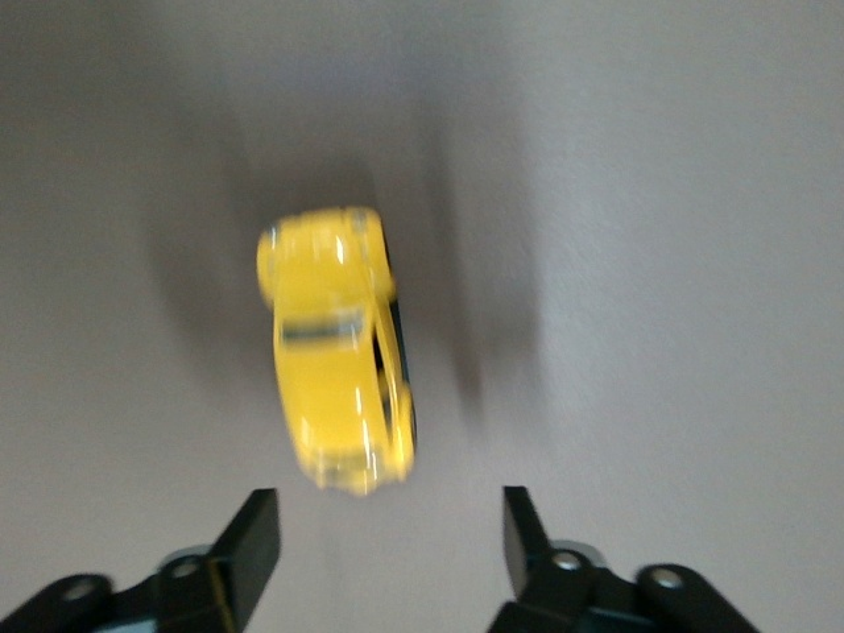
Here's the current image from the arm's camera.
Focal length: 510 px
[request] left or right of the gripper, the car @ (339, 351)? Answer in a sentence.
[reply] Measured against the claw, the car @ (339, 351) lies left.
